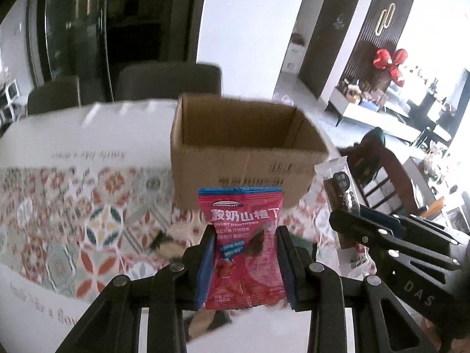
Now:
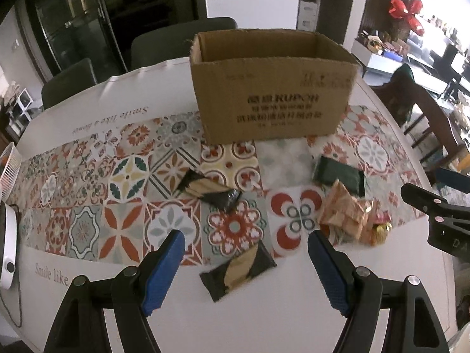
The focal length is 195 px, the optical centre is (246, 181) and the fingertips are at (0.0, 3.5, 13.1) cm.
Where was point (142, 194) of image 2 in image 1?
[117, 246]
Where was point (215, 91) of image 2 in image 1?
[190, 171]
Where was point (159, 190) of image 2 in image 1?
[132, 245]
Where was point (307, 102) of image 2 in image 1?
[272, 184]
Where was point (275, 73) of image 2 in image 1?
[246, 162]
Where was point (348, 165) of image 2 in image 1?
[303, 238]
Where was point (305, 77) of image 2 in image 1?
[273, 166]
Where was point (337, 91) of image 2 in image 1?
[302, 176]
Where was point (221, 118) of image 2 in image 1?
[193, 192]
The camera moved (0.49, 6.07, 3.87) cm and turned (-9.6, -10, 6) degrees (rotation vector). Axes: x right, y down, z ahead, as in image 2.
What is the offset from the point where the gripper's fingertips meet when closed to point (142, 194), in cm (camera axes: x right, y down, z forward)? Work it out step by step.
In image 1: (117, 246)
Lens distortion: too large to triangulate
Depth: about 27.8 cm
Right of the camera: about -16.4 cm
Down from the camera: about 2.0 cm
From the fingertips = (right, down, depth) - fingertips = (-16.4, 2.0, 27.8) - (0.0, 3.5, 13.1) = (-16.4, -1.5, 14.7) cm
Between the fingers? no
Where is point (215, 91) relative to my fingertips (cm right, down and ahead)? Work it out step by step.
In image 1: (190, 171)
Lens distortion: too large to triangulate
Depth: about 22.2 cm
Right of the camera: about -3.8 cm
Down from the camera: about -11.2 cm
From the fingertips = (right, down, depth) - fingertips = (-3.8, -11.2, 22.2) - (0.0, 3.5, 13.1) = (-3.8, -14.7, 9.1) cm
Between the fingers? no
